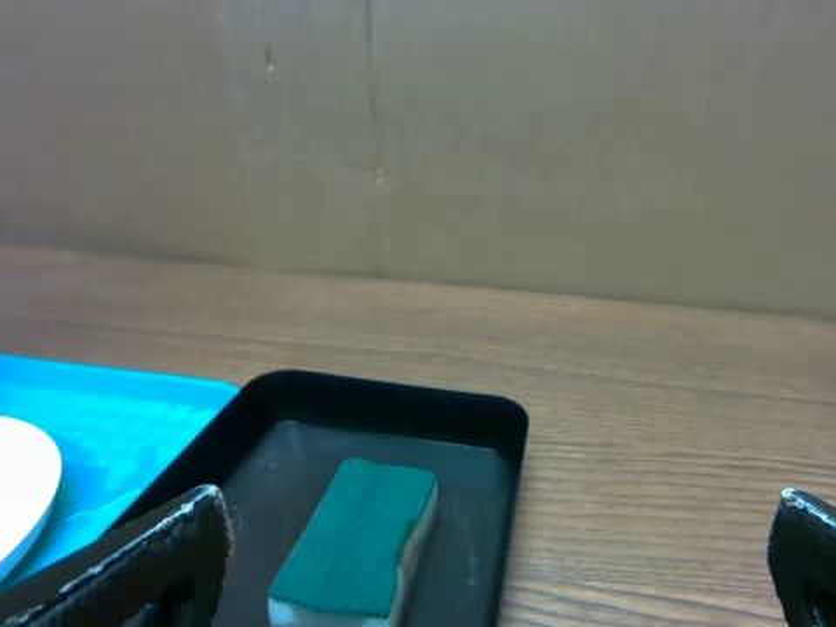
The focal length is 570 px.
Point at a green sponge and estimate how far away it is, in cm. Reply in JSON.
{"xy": [340, 584], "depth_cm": 25.2}
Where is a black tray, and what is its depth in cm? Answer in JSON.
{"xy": [305, 420], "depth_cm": 39.4}
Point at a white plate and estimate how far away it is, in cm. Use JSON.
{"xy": [0, 451], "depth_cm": 34.0}
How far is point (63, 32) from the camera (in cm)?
55.0
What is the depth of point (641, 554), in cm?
31.5
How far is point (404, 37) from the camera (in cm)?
51.3
